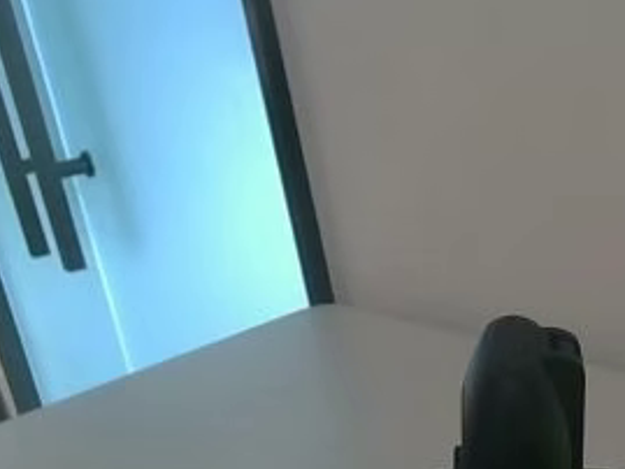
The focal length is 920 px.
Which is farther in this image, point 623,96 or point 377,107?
point 377,107

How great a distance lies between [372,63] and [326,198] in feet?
0.541

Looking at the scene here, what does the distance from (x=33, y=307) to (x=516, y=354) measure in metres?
1.995

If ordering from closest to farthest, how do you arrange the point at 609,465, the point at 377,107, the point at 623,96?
1. the point at 609,465
2. the point at 623,96
3. the point at 377,107

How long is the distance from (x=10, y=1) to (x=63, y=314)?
0.606 m

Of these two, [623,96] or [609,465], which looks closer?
[609,465]

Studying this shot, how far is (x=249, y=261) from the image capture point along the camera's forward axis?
3.583 ft

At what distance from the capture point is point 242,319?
1.147 metres

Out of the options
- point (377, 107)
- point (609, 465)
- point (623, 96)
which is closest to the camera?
point (609, 465)

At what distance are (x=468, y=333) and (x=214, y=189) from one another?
495 mm

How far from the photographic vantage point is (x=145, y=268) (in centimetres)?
140.1

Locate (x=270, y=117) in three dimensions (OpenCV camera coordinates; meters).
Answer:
(-0.036, -0.111, 0.905)

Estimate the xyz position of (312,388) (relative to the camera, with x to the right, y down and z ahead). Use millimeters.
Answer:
(1, 108, 638)

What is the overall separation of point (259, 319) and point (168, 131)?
0.864ft

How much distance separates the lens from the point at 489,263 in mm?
695

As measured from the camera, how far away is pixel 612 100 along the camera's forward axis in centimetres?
55.2

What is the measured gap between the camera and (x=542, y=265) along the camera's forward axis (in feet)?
2.109

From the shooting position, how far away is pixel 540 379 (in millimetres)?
152

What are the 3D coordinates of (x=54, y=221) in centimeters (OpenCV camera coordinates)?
(-40.2, -1.6, 155.5)

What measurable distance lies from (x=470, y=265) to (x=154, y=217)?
0.679m

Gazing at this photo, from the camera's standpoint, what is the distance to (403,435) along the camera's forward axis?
0.536 metres

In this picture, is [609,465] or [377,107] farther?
[377,107]

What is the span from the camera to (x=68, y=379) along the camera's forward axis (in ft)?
6.472
